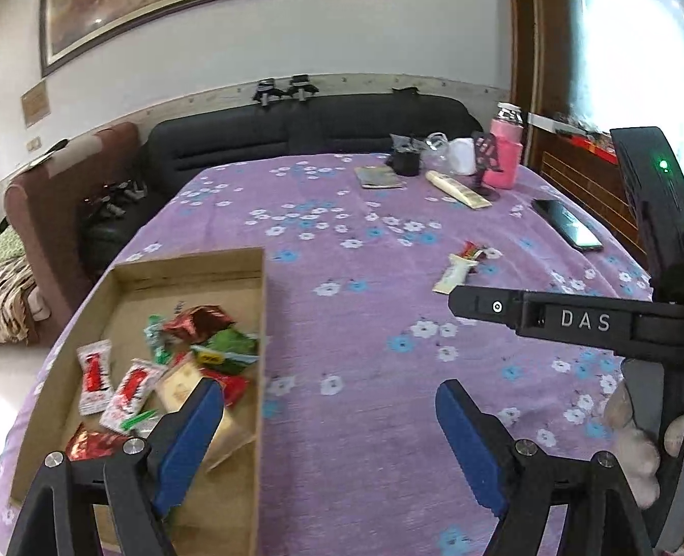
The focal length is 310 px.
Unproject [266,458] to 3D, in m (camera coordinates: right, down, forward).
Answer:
(-0.051, 0.122, 0.183)

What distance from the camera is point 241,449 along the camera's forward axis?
18.5 cm

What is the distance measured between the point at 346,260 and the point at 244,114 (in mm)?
1389

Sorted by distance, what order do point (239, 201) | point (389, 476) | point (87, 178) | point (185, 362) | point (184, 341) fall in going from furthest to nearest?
point (87, 178) > point (239, 201) > point (184, 341) > point (185, 362) > point (389, 476)

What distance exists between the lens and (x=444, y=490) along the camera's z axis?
0.161 metres

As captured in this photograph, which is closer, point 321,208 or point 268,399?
point 268,399

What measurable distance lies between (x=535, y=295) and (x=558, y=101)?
5.441 ft

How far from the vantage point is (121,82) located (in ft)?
4.188

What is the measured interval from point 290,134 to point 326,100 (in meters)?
0.272

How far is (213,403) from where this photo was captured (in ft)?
0.327

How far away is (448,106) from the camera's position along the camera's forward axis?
147.0 centimetres

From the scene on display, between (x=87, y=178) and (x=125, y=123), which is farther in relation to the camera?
(x=125, y=123)

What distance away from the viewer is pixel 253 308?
0.307 meters

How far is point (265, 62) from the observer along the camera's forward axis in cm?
139.6

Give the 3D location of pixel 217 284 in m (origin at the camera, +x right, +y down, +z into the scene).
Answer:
(-0.141, 0.006, 0.336)

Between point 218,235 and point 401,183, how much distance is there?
0.351 meters

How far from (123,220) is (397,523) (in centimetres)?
144.3

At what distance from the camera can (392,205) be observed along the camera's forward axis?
50.2 centimetres

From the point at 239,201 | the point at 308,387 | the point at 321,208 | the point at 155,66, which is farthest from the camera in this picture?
the point at 155,66

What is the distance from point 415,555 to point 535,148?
1699 millimetres

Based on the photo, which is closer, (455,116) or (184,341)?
(184,341)

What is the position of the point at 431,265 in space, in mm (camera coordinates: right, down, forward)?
(108, -16, 367)

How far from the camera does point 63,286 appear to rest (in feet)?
3.109
